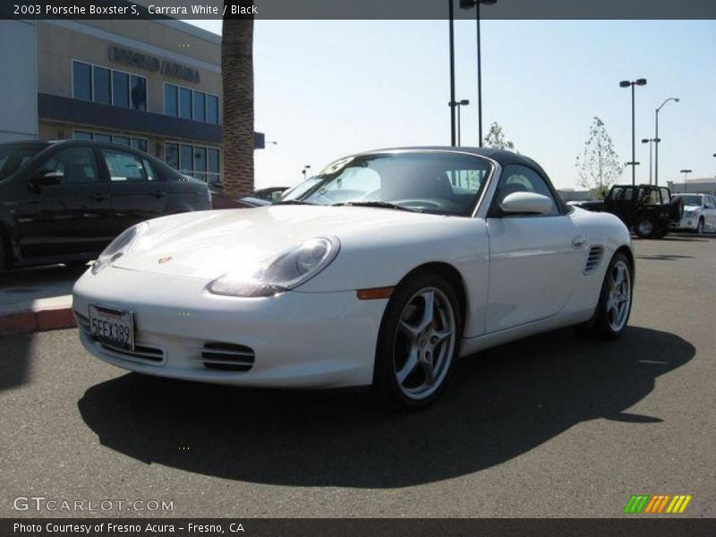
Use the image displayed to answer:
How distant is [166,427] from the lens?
3217 millimetres

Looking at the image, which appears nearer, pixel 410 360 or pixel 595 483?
pixel 595 483

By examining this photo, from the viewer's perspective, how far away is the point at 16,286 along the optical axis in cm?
669

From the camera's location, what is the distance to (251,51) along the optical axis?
38.3 feet

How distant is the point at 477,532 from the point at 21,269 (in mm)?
6956

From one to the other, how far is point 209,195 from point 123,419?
564 cm

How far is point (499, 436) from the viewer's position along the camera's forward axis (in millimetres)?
3258

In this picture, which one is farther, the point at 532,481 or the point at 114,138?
the point at 114,138

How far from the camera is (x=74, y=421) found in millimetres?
3258

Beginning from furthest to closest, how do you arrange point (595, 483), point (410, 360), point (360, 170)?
point (360, 170) → point (410, 360) → point (595, 483)

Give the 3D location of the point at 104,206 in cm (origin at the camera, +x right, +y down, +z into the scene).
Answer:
(-255, -62, 729)

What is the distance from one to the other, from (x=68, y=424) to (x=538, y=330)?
107 inches

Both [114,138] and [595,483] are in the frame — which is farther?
[114,138]

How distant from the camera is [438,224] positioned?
372 cm

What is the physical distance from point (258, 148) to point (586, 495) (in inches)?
1606

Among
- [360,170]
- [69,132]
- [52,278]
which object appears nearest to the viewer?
[360,170]

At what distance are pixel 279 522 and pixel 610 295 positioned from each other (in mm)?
3666

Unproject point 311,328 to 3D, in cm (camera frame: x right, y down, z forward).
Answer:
(-19, 25, 304)

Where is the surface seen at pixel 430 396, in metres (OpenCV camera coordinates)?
(0.35, 0.63, 3.58)

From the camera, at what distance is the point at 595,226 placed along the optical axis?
5.09 meters

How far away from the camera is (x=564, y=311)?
4.70 metres

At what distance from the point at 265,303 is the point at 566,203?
9.55 ft

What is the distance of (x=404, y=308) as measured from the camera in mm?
3391
